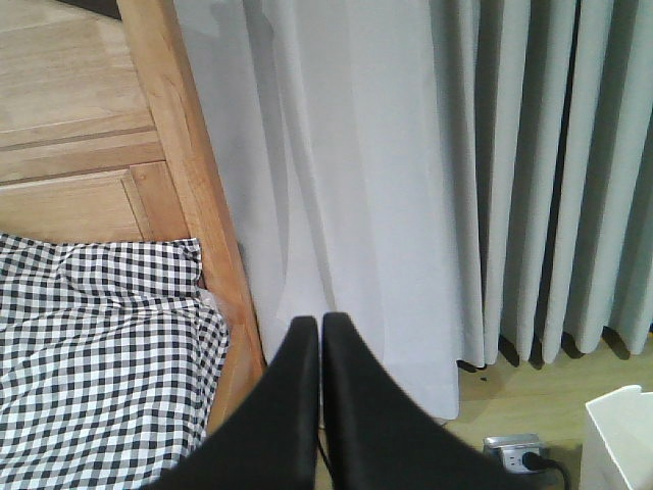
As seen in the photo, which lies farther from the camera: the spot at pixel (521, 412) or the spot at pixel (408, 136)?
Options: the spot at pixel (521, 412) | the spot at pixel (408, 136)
the spot at pixel (521, 412)
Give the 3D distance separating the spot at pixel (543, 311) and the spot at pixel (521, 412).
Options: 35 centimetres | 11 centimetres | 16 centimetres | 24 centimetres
24 centimetres
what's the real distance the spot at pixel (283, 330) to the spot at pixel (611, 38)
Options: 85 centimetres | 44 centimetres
85 centimetres
